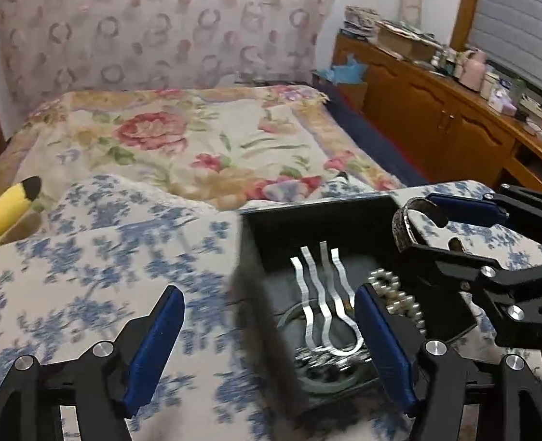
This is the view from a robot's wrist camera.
The spot at (473, 355) is it farther from camera than the spot at (240, 76)?
(A) Yes
(B) No
B
distance camera the spot at (459, 351)
(A) 11.4 inches
(B) 3.4 inches
(C) 5.1 inches
(D) 7.6 inches
D
How far away does the spot at (302, 122) sit from the point where this was shot?
(A) 61.6 inches
(B) 42.8 inches
(C) 29.7 inches
B
Compute the depth of the spot at (228, 195) in camera coordinates.
(A) 15.4 inches
(B) 27.5 inches
(C) 8.6 inches
B
which one closer to camera, the spot at (383, 104) or the spot at (305, 94)?
(A) the spot at (305, 94)
(B) the spot at (383, 104)
A
How far is the spot at (473, 355) to the spot at (302, 122)?
(A) 9.1 inches
(B) 40.3 inches
(C) 19.2 inches
(D) 4.3 inches
B
Checking: how far is the spot at (459, 351) from the spot at (240, 76)?
(A) 81.1 inches
(B) 56.3 inches
A
Estimate, in the real 3D scene, the distance from the spot at (228, 195) to the spot at (383, 104).
(A) 112.8 inches
(B) 232.0 inches
(C) 54.9 inches
(D) 26.7 inches
C
